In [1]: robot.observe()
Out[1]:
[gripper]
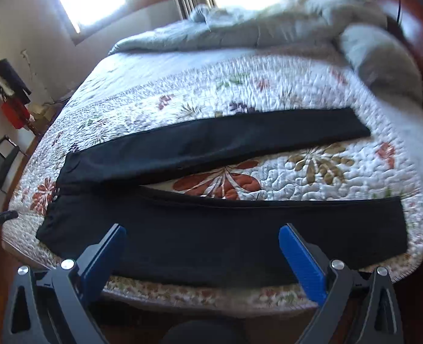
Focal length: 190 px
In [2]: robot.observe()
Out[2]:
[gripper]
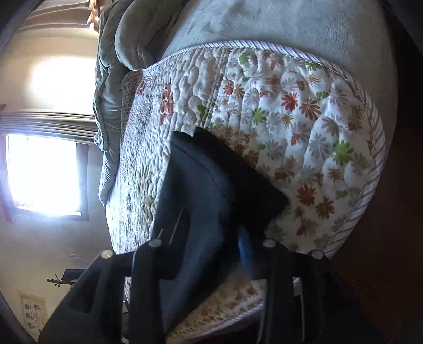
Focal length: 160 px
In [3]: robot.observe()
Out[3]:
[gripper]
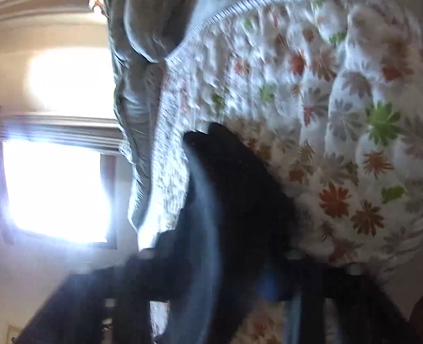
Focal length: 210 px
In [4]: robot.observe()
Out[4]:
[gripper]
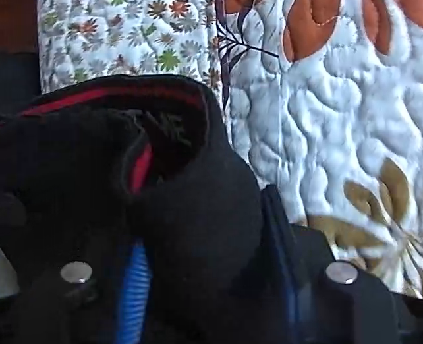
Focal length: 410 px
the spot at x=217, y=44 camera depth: 23.0 cm.
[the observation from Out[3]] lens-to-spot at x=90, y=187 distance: 230.3 cm.
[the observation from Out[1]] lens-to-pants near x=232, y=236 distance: 27.5 cm.
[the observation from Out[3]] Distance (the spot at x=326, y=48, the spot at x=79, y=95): 239.0 cm.
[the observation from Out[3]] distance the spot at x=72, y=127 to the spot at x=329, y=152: 230.7 cm.
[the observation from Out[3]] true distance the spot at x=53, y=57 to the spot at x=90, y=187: 163.1 cm.
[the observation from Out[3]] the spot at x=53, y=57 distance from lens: 158.5 cm.
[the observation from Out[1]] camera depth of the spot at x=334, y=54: 48.1 cm.
